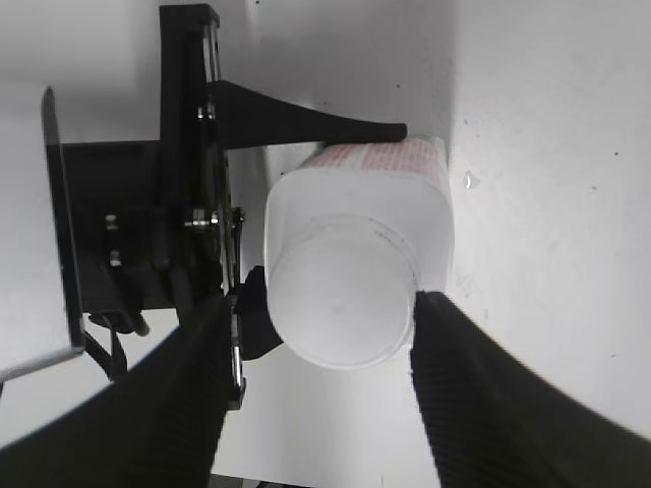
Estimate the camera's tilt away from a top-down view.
~28°
